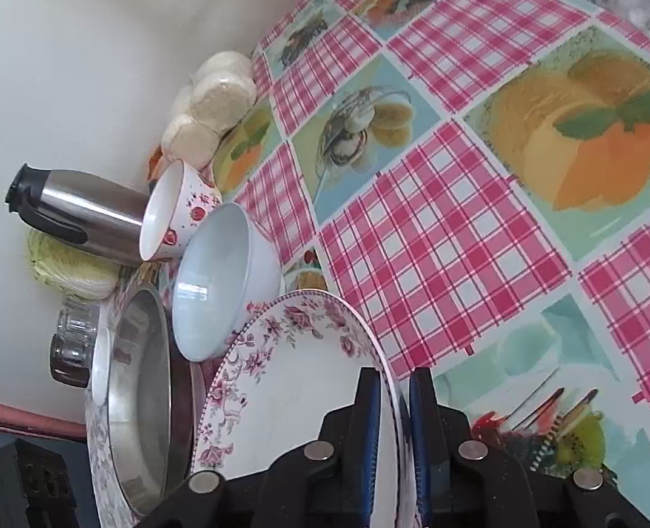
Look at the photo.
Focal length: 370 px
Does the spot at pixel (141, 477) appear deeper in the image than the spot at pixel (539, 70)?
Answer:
Yes
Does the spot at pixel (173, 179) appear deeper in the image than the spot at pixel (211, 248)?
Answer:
Yes
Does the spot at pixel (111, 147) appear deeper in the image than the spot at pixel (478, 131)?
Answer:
Yes
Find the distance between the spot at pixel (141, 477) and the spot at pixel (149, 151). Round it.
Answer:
Approximately 0.57 meters
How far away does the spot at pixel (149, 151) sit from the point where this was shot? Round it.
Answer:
Approximately 0.65 meters
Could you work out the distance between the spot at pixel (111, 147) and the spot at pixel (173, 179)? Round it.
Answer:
Approximately 0.35 meters
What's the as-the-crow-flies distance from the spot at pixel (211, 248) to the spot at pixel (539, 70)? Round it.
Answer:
Approximately 0.27 meters
